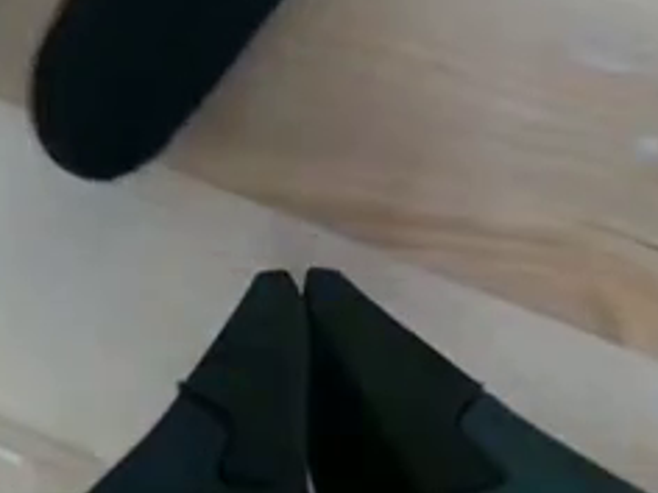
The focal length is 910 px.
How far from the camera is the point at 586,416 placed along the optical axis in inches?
4.90

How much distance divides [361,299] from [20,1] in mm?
53

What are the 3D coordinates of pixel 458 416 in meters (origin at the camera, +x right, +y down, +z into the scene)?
(0.010, 0.013, 0.075)

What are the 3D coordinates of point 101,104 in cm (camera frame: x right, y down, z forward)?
(-2.4, -1.5, 9.4)

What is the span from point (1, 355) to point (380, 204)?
0.053 m

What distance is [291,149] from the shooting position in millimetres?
111

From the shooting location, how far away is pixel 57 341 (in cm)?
11.5

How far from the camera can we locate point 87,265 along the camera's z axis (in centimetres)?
11.3

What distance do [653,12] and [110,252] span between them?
0.237 ft

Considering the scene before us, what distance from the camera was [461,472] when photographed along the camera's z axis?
0.066 metres

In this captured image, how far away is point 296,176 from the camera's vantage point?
0.112 m

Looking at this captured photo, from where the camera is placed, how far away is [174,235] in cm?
11.3

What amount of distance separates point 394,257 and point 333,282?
13 millimetres

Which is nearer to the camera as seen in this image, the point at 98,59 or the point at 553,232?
the point at 98,59

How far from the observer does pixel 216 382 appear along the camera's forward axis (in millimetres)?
77

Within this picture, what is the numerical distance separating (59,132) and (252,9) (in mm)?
25

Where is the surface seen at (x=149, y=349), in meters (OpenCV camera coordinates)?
(-0.024, 0.013, 0.117)

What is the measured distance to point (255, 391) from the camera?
7.6 cm

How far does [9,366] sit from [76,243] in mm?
19
